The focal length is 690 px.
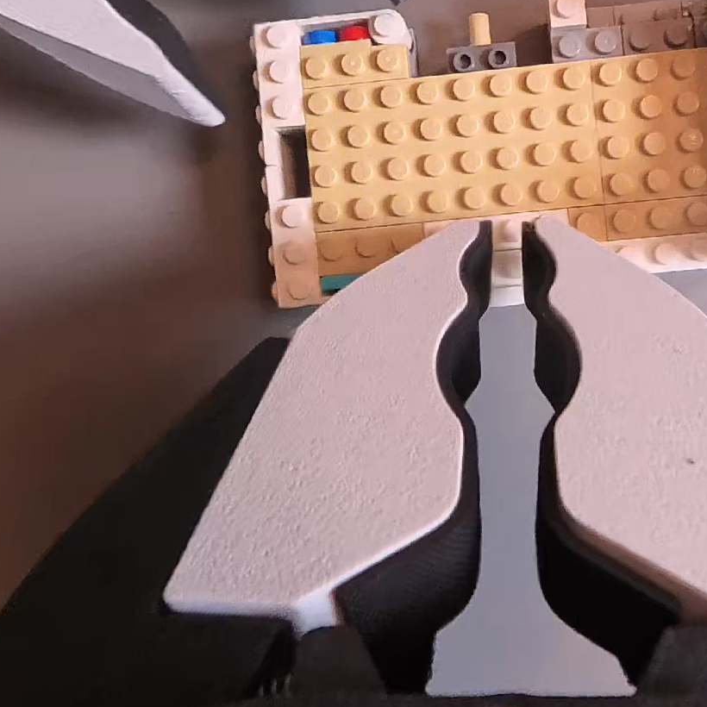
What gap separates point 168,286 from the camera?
0.626 feet

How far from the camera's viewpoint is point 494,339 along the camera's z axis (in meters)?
0.170

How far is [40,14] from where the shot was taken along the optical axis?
13.4 cm

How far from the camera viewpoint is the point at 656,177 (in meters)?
0.135

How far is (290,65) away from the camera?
15.8cm

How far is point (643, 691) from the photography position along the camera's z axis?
0.185 feet

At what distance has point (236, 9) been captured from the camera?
178 mm

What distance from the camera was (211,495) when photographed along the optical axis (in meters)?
0.081
